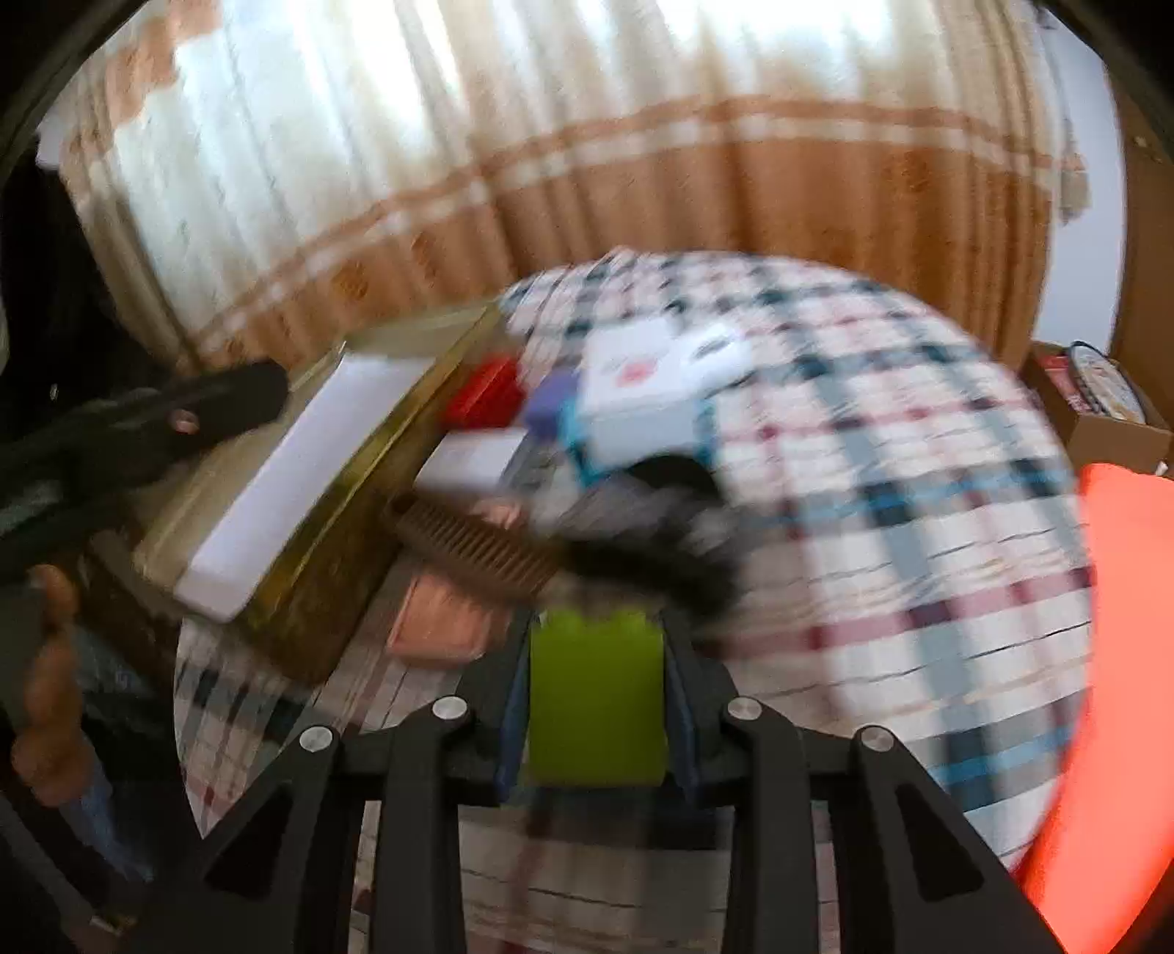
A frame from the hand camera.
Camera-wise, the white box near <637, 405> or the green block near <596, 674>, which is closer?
That's the green block.
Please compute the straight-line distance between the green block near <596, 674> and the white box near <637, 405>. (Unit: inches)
It comes to 3.5 inches.
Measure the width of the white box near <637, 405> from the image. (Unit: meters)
I'd say 0.039 meters.
